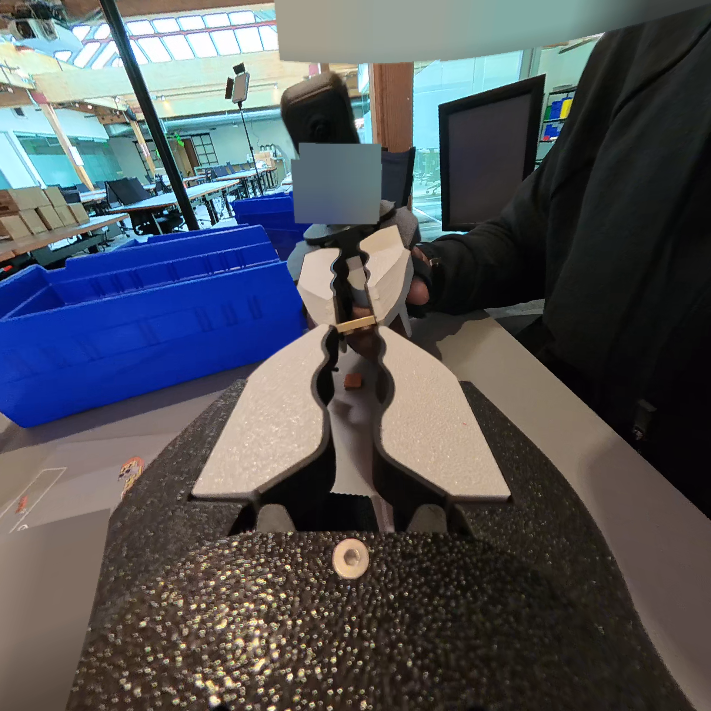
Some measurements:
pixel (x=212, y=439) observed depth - 7.3 cm
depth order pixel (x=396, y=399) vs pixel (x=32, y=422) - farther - Pixel (x=32, y=422)
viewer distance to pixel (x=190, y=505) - 6.0 cm
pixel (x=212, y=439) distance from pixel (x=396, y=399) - 5.0 cm
